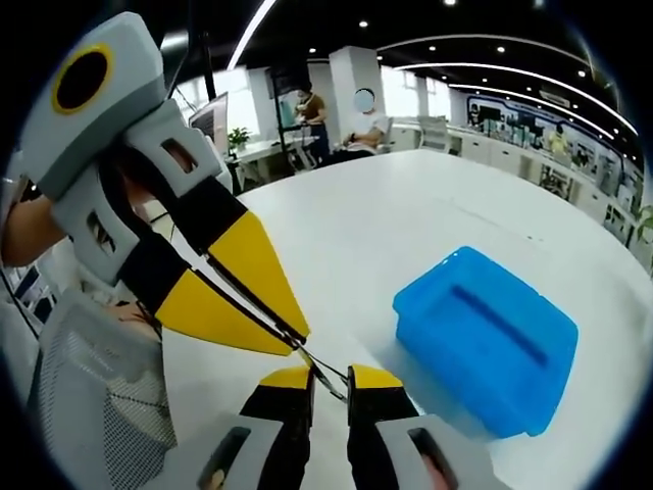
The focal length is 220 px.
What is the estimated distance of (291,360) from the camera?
0.611 ft

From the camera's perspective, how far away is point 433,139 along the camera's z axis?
2170mm

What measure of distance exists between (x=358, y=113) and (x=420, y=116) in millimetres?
989

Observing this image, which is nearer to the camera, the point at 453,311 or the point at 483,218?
the point at 453,311

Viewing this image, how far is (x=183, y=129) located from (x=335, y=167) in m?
0.705

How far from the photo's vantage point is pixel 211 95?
55.1 centimetres

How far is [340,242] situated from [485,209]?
0.333 m

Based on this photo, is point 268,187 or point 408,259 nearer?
point 408,259

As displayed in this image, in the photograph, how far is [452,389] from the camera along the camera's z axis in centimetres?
13.3

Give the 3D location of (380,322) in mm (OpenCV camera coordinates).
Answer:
(52, 62, 209)

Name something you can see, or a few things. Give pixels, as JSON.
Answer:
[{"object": "thin metal tweezers", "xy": [321, 375]}]

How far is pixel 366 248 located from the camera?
0.311m

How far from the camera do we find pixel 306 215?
0.423 m

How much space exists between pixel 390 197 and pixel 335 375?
1.275 feet

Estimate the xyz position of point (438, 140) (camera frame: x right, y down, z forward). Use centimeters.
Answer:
(134.2, -148.1, 211.5)

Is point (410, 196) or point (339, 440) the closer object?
point (339, 440)

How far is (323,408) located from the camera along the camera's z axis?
5.78 inches

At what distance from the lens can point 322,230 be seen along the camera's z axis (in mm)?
369
